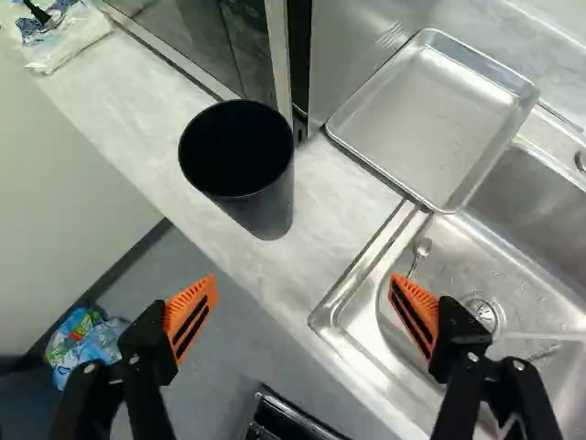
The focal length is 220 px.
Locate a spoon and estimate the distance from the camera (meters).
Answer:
(420, 252), 0.514 meters

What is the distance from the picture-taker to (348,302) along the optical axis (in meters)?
0.29

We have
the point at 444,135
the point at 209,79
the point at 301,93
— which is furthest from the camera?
the point at 444,135

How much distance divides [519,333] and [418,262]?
0.865 feet

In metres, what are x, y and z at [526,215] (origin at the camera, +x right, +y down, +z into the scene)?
(0.458, -0.027, 0.435)

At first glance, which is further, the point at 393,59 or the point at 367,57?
the point at 393,59

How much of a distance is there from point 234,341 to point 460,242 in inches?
40.48

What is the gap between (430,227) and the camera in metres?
0.53

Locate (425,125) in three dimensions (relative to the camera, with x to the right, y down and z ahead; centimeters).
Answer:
(21.2, -17.7, 37.2)

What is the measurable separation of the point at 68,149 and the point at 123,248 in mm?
606

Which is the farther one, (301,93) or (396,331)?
(396,331)

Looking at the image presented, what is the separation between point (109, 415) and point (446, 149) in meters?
0.47

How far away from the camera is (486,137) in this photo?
360mm

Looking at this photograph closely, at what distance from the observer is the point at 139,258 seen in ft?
3.99

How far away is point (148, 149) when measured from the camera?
1.197 feet

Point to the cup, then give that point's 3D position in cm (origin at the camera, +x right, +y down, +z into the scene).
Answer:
[266,206], at (-3.0, -1.9, 18.9)

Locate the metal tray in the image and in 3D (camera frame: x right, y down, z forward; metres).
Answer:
(430, 120), at (0.224, -0.187, 0.375)

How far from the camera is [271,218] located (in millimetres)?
225

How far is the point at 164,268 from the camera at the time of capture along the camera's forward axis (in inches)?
47.16

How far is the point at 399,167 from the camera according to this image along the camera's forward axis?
1.137 ft
